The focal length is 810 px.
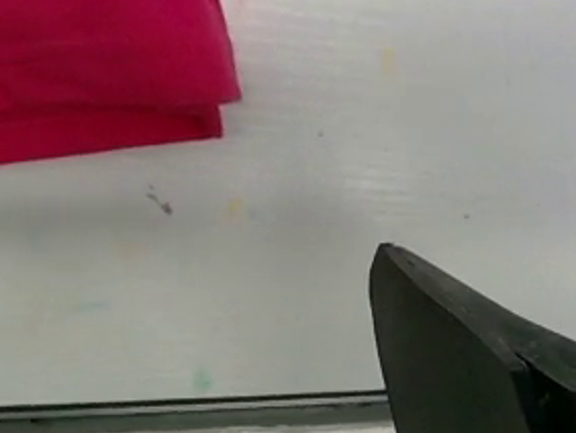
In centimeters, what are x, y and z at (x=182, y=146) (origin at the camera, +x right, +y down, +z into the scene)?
(-3.4, -2.3, 25.6)

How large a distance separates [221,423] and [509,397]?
20.5cm

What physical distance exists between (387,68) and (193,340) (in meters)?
0.11

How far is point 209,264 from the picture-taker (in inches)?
10.64

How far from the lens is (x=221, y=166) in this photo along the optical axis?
0.26 meters

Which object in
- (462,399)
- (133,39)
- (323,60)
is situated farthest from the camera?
(323,60)

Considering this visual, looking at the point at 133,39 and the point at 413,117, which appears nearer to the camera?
the point at 133,39

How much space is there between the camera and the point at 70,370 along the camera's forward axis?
0.26 meters

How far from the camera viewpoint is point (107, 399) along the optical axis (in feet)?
0.89

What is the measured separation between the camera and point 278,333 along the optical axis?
286 millimetres

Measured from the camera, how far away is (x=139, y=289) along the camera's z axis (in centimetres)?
26.4

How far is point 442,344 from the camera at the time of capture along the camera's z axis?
0.387 feet

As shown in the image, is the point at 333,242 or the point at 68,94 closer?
the point at 68,94

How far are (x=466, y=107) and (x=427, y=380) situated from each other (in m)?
0.18

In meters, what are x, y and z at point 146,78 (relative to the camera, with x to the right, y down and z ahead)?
(-0.042, -0.040, 0.232)

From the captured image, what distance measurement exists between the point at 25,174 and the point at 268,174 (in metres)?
0.08

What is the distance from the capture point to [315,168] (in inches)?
10.82

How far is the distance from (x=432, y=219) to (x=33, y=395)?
150 millimetres

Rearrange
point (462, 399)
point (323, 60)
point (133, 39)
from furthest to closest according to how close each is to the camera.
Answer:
point (323, 60), point (133, 39), point (462, 399)

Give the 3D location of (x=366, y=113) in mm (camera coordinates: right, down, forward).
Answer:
(26, -35, 276)

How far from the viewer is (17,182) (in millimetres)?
241

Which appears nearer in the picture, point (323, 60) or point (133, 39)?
point (133, 39)
